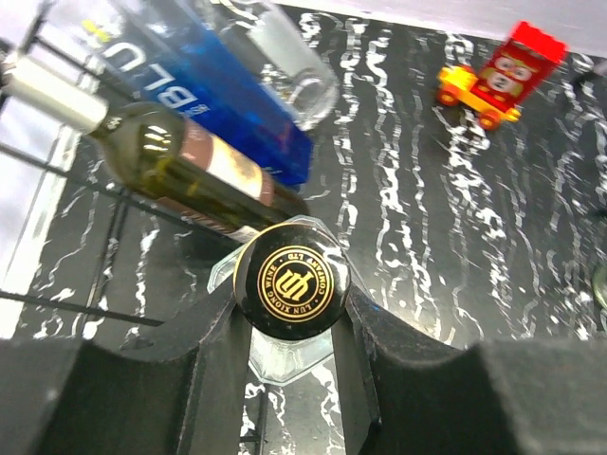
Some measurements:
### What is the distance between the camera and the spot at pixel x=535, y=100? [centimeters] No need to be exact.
56

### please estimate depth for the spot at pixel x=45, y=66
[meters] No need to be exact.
0.23

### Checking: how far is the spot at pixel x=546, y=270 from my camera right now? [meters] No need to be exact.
0.46

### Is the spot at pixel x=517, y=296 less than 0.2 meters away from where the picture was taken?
no

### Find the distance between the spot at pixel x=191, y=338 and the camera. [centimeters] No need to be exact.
8

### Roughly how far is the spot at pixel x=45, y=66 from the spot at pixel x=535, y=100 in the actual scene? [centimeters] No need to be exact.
63

